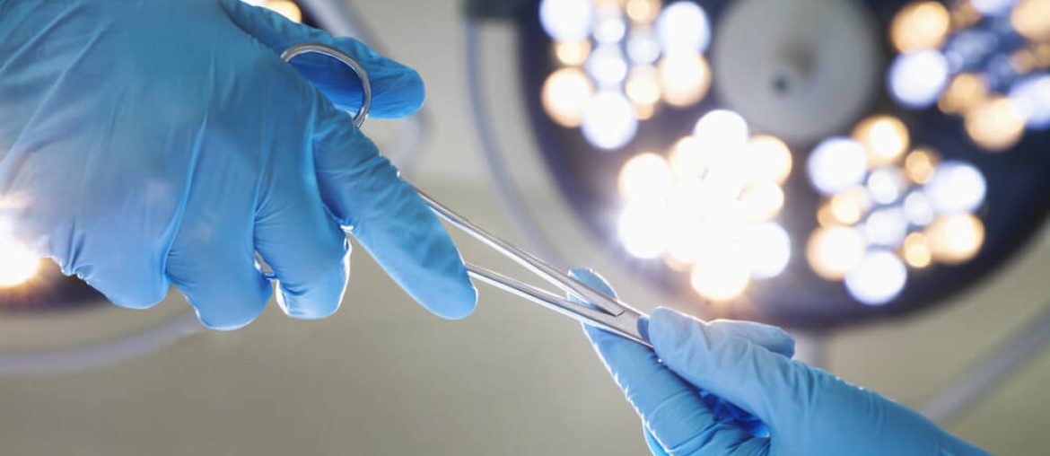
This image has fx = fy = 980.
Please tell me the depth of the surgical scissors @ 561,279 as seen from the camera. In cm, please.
32.5cm

